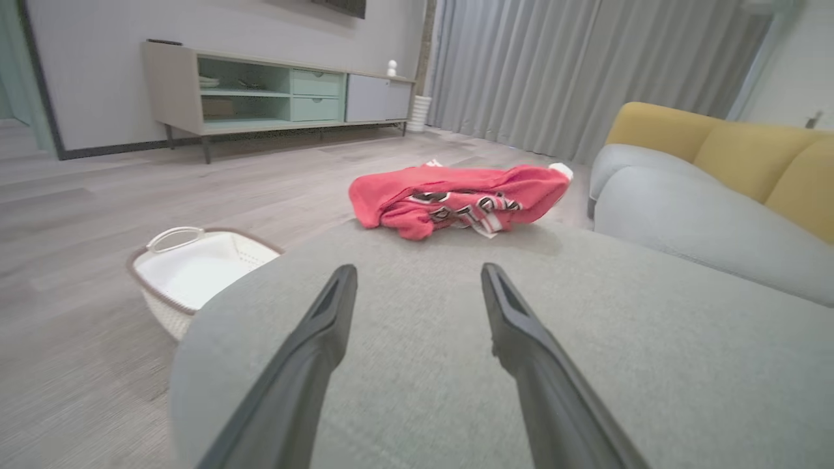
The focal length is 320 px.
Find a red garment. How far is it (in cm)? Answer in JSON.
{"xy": [418, 199], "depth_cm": 37.7}
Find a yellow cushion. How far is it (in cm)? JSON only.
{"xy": [748, 152], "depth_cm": 155.3}
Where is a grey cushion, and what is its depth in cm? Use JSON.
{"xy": [675, 213], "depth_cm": 75.9}
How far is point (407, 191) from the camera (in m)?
0.386
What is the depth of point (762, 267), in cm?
56.7
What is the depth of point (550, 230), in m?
0.456
